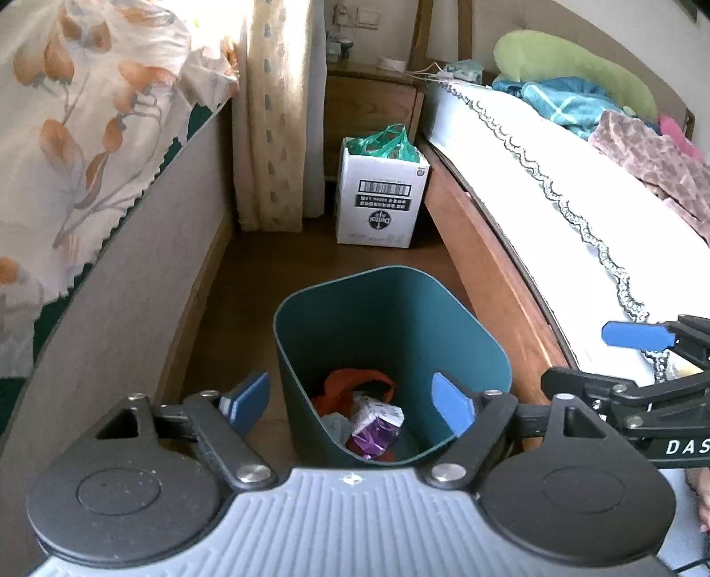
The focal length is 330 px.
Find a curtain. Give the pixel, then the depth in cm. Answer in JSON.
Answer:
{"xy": [275, 111], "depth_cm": 62.7}

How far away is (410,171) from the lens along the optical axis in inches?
31.03

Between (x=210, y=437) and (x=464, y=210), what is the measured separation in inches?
26.37

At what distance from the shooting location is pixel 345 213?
2.805 feet

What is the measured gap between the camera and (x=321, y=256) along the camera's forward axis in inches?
35.12

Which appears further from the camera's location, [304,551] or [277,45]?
[277,45]

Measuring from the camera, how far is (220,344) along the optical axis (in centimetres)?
66.1

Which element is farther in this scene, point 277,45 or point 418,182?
point 418,182

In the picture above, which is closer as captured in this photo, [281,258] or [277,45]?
[277,45]

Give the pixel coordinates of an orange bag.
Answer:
(351, 384)

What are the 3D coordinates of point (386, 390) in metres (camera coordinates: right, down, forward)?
(0.053, 0.162, 0.542)

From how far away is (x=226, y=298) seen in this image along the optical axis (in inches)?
29.26

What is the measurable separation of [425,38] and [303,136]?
0.624 meters

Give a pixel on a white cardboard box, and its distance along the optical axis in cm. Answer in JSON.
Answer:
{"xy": [382, 200], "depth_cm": 84.0}

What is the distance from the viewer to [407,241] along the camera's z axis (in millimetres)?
945

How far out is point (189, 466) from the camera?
0.057 metres

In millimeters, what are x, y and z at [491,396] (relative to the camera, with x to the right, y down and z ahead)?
(43, 32, 95)

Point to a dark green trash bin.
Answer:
(346,311)

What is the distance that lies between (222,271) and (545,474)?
0.840 metres

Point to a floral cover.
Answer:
(89, 133)

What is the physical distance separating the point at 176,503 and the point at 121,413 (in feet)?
0.152

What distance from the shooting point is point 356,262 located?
894mm
